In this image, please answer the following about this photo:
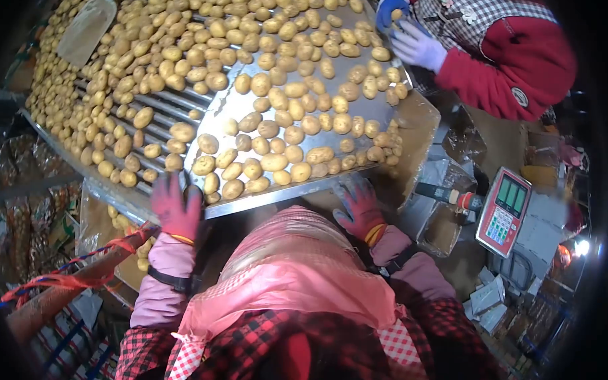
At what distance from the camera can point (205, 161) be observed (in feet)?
1.32

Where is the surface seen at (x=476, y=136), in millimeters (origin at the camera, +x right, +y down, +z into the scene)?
(1369, -413, 1149)

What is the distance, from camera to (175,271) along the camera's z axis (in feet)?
0.99

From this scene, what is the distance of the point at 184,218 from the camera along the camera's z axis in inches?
13.84

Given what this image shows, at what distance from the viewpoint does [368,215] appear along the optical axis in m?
0.46

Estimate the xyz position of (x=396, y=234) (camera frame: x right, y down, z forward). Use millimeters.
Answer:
(195, 94, 396)

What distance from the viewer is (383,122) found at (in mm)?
540

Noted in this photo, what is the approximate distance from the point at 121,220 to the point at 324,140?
76.4cm

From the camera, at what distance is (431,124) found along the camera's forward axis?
624 millimetres

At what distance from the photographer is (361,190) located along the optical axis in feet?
1.48

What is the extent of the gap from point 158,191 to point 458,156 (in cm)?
168.6

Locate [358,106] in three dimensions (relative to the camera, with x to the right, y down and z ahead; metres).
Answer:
(0.151, -0.226, 0.514)

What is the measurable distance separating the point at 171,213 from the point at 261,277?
0.850ft

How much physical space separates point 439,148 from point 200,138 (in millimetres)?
1260

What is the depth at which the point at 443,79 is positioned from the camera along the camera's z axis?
341mm

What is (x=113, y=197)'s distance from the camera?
0.35m
